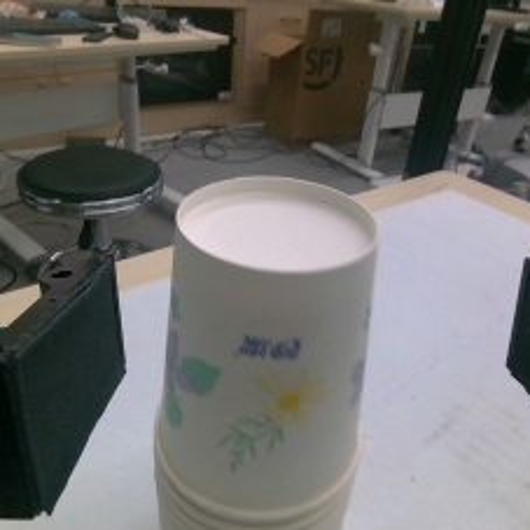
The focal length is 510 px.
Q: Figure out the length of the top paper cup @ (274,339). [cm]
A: Roughly 9.7cm at its longest.
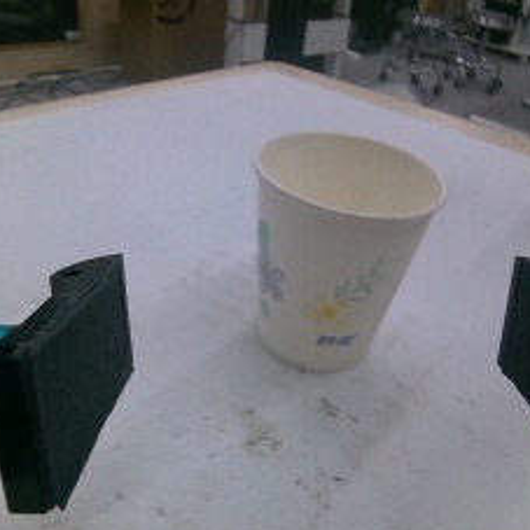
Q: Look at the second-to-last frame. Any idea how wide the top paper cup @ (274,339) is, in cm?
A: I'd put it at 5.2cm.
